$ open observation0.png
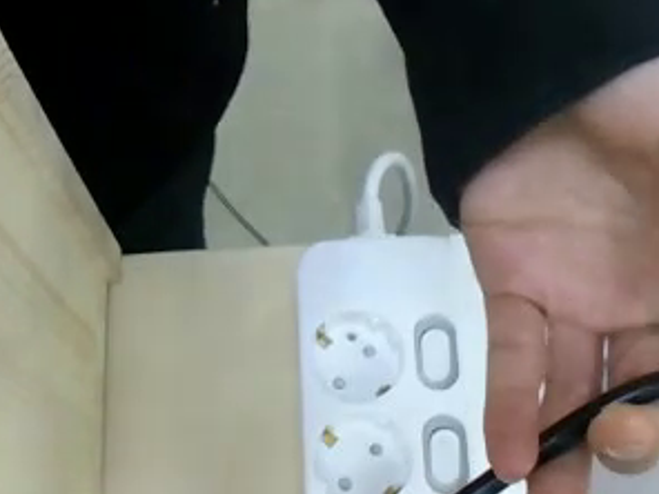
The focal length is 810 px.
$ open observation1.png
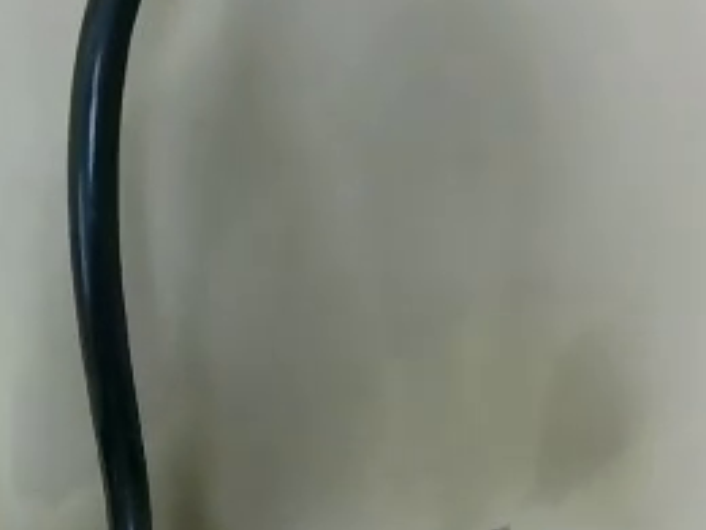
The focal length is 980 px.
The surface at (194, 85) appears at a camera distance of 15.2cm.
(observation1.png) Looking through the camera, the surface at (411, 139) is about 15.8cm away.
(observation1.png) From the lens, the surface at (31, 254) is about 15.4cm away.
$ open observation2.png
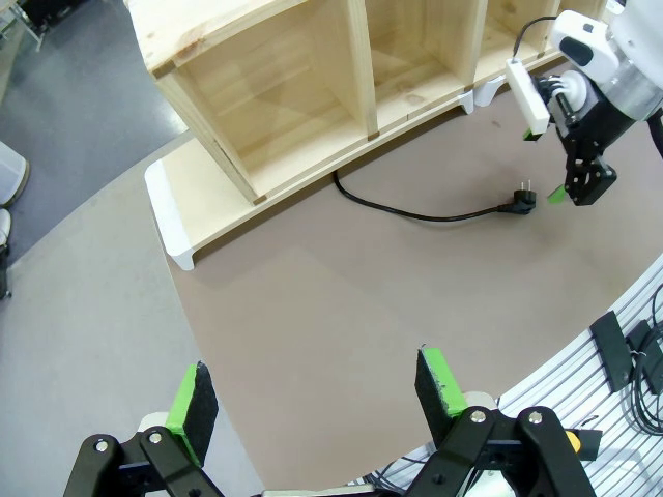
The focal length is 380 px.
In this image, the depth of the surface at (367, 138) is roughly 52.9cm.
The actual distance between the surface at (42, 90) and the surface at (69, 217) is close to 150.6cm.
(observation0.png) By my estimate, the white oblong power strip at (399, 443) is 30.2cm from the camera.
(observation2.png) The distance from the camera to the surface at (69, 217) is 166.4cm.
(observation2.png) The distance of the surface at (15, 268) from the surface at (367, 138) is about 223.6cm.
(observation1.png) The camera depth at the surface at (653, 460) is 17.3cm.
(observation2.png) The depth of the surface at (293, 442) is 47.8cm.
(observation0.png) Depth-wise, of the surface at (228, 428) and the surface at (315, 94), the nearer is the surface at (228, 428).
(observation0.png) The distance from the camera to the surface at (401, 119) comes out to 158.5cm.
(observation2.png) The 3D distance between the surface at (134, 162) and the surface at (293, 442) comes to 171.4cm.
